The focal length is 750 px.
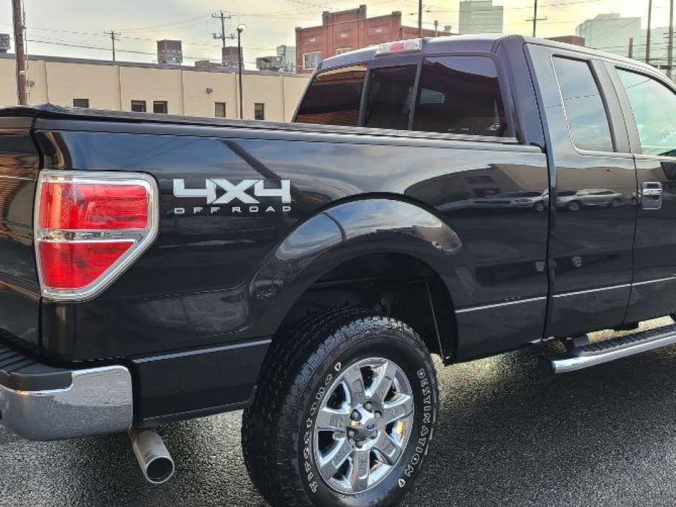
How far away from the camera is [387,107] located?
14.4 feet

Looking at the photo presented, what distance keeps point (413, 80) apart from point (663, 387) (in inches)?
97.2

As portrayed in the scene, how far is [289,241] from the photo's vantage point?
103 inches

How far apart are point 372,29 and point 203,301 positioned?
256ft

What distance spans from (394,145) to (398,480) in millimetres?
1342

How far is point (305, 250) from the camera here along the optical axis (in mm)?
2647

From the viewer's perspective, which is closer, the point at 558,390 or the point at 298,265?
the point at 298,265

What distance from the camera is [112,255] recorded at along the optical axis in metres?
2.23

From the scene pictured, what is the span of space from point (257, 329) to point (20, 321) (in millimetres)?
767

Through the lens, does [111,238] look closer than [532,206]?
Yes

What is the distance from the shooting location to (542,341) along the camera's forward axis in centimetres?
371

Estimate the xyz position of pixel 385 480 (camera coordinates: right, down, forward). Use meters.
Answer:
(0.19, 0.91, 3.00)

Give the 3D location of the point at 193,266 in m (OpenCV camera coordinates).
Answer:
(-0.46, 0.04, 2.38)

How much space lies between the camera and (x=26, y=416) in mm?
2198

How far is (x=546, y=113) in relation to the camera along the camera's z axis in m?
3.66

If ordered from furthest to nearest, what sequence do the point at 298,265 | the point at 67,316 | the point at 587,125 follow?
1. the point at 587,125
2. the point at 298,265
3. the point at 67,316

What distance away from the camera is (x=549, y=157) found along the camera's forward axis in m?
3.57

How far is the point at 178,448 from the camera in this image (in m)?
3.71

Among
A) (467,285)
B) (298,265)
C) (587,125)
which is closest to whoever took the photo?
(298,265)

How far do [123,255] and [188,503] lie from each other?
4.54 feet

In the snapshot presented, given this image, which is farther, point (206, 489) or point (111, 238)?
point (206, 489)

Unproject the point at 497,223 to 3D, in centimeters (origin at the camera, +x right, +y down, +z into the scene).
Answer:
(70, -13, 332)

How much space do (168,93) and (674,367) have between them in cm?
4772
